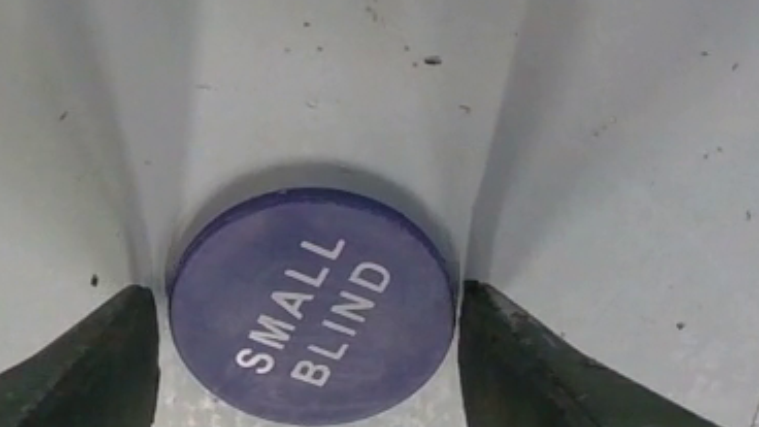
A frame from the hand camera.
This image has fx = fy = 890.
### Width of the small-blind disc at [312, 306] please. In mm, please.
~47 millimetres

### Give me the range from the camera to the small-blind disc at [312, 306]. In mm, please.
~146 millimetres

